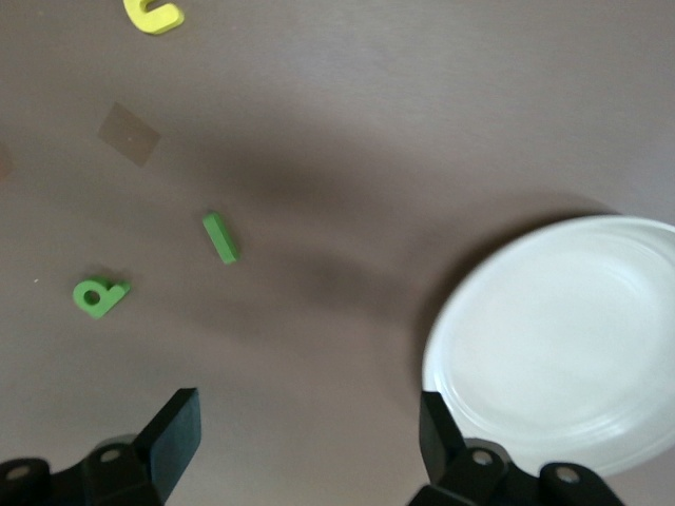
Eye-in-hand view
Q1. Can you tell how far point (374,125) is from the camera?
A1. Around 23.2 centimetres

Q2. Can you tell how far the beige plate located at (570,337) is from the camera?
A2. Around 27.6 centimetres

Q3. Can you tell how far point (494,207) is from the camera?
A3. Around 24.8 centimetres

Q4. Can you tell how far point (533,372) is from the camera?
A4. Around 28.5 centimetres

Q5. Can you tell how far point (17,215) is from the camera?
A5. Around 25.1 centimetres

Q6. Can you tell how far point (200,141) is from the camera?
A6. Around 23.6 centimetres

